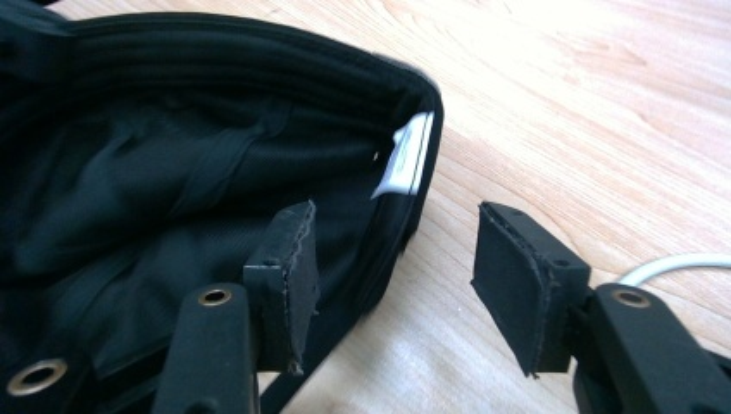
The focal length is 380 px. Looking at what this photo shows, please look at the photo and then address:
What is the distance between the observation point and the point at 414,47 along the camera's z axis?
0.266 meters

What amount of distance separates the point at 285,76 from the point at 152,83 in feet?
0.210

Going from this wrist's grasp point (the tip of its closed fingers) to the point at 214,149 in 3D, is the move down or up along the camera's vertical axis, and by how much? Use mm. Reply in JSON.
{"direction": "up", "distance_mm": 33}

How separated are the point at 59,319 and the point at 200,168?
0.087 m

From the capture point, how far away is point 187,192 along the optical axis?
0.560 ft

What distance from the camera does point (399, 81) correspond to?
16.3 cm

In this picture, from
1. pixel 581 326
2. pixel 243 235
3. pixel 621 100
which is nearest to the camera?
pixel 581 326

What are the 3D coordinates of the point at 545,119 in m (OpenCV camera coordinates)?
(0.106, -0.051, 0.220)

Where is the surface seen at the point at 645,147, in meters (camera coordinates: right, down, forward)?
(0.154, -0.032, 0.204)

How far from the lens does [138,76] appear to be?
0.173m

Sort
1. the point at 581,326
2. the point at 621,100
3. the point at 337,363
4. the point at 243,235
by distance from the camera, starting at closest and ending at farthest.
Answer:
the point at 581,326 → the point at 337,363 → the point at 243,235 → the point at 621,100

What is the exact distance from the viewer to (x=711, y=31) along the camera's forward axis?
10.22 inches

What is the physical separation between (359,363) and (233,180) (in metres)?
0.097

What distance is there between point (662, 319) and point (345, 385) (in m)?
0.113

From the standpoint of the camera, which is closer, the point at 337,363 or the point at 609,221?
the point at 337,363

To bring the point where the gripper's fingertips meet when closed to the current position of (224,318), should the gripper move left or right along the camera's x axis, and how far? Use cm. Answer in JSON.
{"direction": "left", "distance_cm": 3.3}

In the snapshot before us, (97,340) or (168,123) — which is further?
(168,123)

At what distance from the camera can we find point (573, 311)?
0.226ft

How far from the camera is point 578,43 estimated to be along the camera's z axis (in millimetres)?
259

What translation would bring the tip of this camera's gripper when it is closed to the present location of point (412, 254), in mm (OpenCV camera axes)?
(14, 16, 63)

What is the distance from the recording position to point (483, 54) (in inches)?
10.15

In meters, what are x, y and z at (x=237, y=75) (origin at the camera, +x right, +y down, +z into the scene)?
(-0.059, -0.061, 0.172)

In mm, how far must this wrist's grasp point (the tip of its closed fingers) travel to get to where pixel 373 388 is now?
71

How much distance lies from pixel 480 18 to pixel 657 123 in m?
0.143

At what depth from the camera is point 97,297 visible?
164mm

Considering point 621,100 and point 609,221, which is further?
point 621,100

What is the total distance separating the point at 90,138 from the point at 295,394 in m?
0.152
